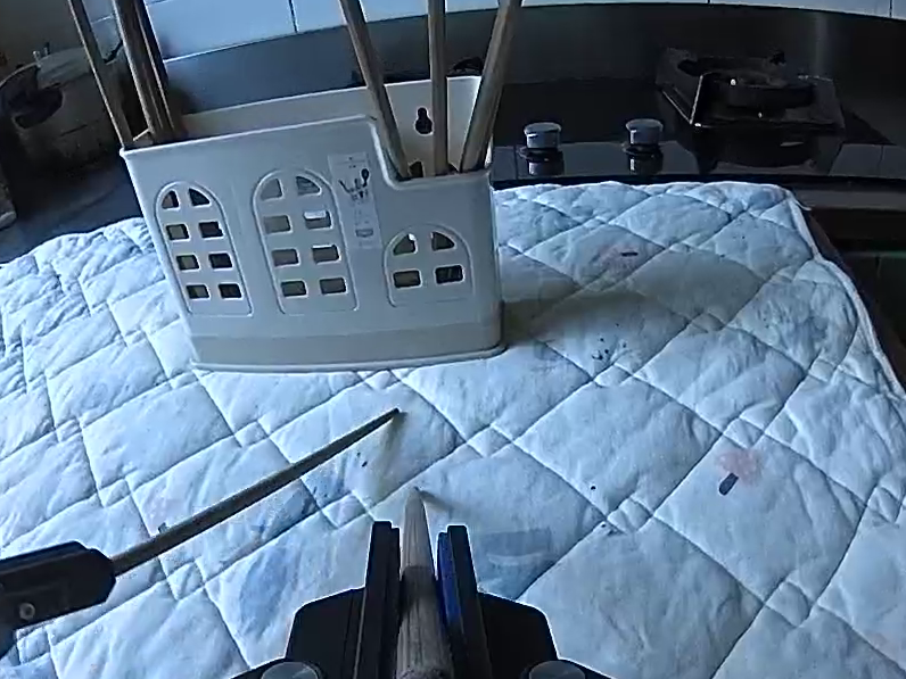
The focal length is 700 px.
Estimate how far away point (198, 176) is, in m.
0.339
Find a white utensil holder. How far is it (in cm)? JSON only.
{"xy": [299, 256], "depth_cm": 35.8}
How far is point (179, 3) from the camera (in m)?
1.017
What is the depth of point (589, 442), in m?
0.316
